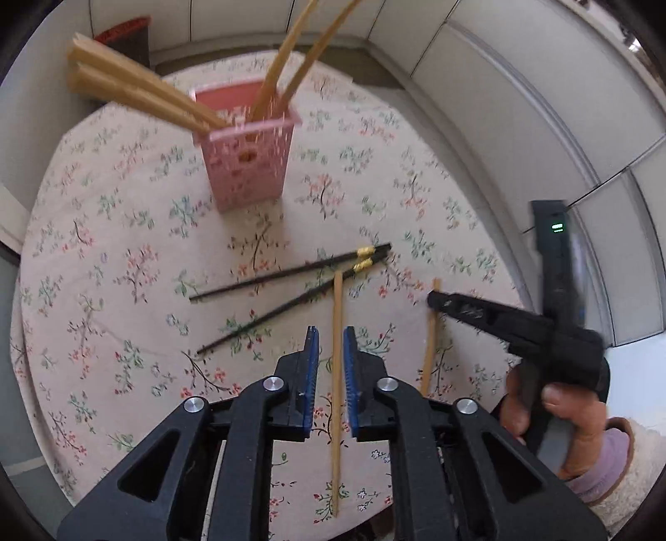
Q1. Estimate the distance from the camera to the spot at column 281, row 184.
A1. Depth: 9.0 inches.

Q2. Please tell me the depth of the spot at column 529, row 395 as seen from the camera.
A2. Close to 4.6 inches.

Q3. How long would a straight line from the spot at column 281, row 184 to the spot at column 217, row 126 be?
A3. Looks like 3.4 inches.

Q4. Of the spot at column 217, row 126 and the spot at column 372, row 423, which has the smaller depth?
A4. Should be the spot at column 372, row 423.

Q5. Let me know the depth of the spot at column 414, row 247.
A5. Roughly 10.8 inches from the viewpoint.

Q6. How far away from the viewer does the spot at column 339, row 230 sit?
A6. About 10.0 inches from the camera.

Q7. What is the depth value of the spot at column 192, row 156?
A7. The spot at column 192, row 156 sits about 9.3 inches away.

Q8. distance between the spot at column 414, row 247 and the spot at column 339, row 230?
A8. Approximately 3.4 inches.

